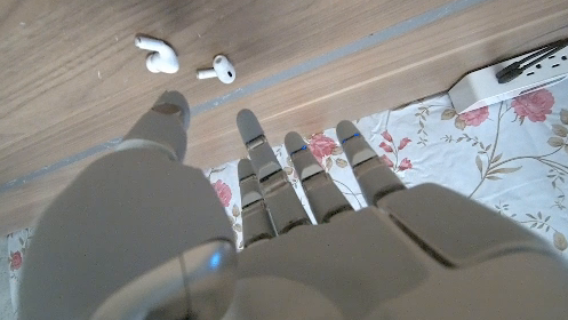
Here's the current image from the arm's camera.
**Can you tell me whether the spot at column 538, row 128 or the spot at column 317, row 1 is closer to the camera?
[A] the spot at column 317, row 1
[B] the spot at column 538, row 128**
[A] the spot at column 317, row 1

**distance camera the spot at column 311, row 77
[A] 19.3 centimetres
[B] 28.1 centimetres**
[B] 28.1 centimetres

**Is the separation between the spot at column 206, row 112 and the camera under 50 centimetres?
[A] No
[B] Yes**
[B] Yes

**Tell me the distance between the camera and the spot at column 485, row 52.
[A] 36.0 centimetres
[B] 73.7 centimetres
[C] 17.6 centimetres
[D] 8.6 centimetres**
[A] 36.0 centimetres

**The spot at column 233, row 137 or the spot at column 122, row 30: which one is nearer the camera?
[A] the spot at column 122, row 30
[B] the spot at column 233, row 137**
[A] the spot at column 122, row 30

